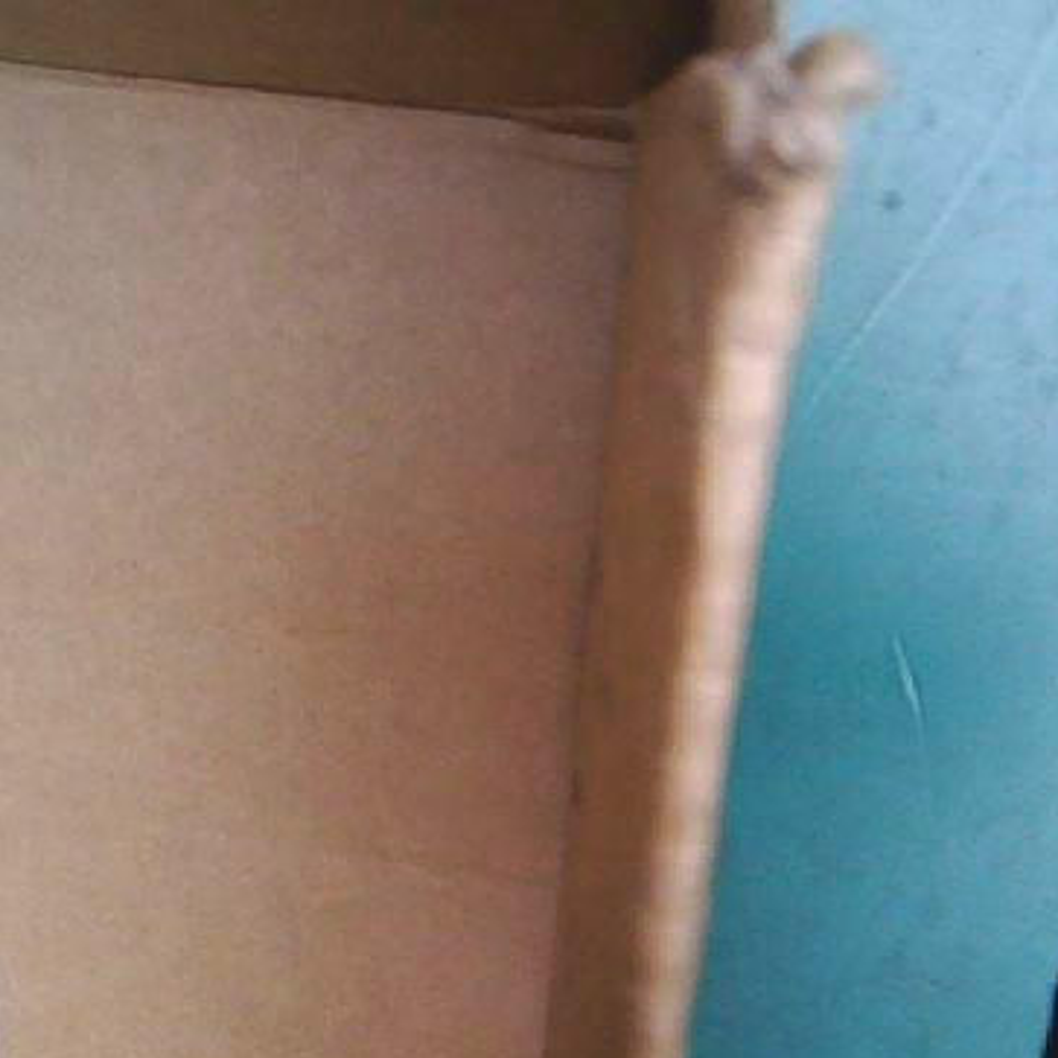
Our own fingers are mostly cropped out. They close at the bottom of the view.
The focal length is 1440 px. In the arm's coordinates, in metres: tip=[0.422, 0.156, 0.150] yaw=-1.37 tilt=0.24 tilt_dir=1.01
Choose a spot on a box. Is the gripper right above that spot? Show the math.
Box: pixel (176, 453)
Where the gripper would land: (601, 791)
Gap right in the image ≈ -0.055 m
Gap up in the image ≈ 0.041 m
Image right, in the arm's axes = (cos(yaw), sin(yaw)) = (cos(-1.37), sin(-1.37)) = (0.199, -0.980)
Image up, in the arm's axes = (-sin(yaw), cos(yaw)) = (0.980, 0.199)
Move = gap right * image right + gap up * image up = -0.055 * (0.199, -0.980) + 0.041 * (0.980, 0.199) = (0.029, 0.062) m
Target = tip + move = (0.422, 0.156) + (0.029, 0.062) = (0.451, 0.218) m
Length of the move = sqrt(0.029^2 + 0.062^2) = 0.068 m
Lined up (within 0.02 m)? 0.068 >= 0.02, so no
